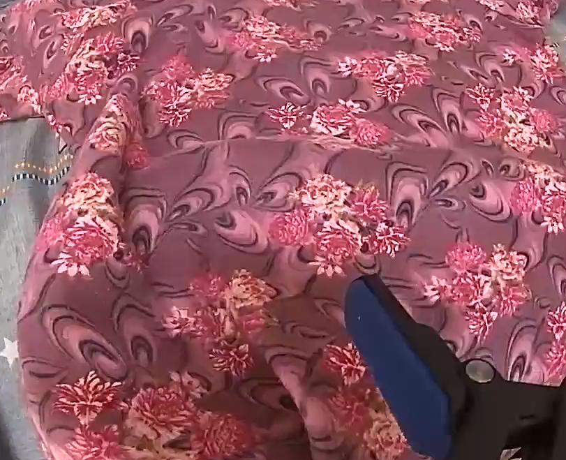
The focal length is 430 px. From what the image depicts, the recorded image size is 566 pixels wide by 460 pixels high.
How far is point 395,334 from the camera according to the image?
3.71 inches

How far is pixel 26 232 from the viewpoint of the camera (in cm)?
21.3

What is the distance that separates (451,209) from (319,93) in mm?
112

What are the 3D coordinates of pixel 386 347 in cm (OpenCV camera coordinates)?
(2.5, 2.8, 9.7)

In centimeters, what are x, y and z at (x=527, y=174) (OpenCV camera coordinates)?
(15.2, -2.5, 23.1)

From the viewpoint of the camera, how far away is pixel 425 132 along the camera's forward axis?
259mm

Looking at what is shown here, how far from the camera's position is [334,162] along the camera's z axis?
0.742ft

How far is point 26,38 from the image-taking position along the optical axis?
0.295 m

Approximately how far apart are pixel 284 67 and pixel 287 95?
0.087 feet

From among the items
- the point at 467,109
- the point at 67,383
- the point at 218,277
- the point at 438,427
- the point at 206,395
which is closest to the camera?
the point at 438,427

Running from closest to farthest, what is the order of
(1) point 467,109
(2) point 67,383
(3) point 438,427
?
(3) point 438,427, (2) point 67,383, (1) point 467,109

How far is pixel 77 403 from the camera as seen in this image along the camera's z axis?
140mm

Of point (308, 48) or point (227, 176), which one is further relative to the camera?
point (308, 48)

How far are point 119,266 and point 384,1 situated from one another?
0.310m

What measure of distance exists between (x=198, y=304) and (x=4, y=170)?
16.4 centimetres

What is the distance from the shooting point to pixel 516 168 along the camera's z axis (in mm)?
232

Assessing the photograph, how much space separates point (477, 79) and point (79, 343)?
0.297m

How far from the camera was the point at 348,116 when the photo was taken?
25.9 centimetres

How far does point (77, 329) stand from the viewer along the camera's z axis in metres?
0.151

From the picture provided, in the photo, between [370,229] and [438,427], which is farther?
[370,229]

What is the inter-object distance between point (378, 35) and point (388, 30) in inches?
0.49

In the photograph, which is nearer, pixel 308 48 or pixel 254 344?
pixel 254 344

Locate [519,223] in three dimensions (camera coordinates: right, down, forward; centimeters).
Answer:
(14.1, 0.2, 22.6)
